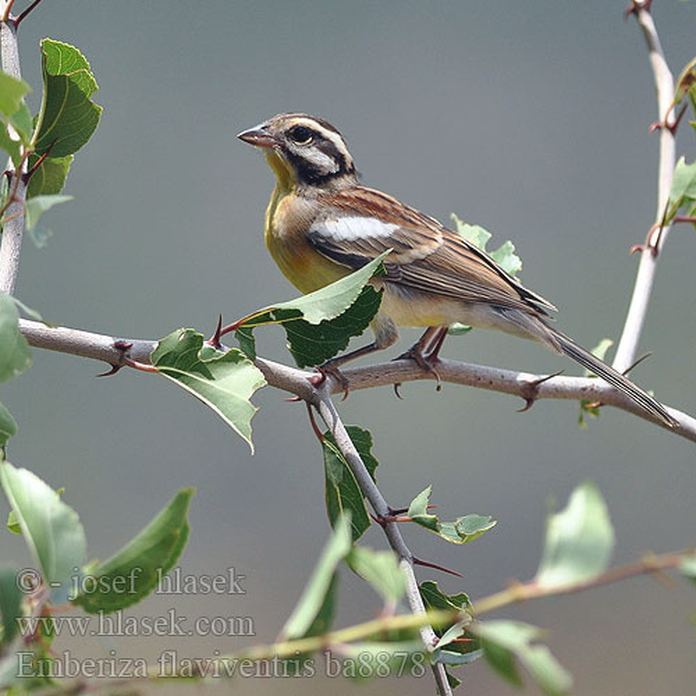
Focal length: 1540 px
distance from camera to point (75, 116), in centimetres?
28.0cm

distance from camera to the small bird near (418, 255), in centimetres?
45.1cm

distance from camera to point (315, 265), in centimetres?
44.1cm

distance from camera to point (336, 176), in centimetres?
47.4cm

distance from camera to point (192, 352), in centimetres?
26.3cm

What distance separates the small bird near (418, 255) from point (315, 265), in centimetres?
3.2cm

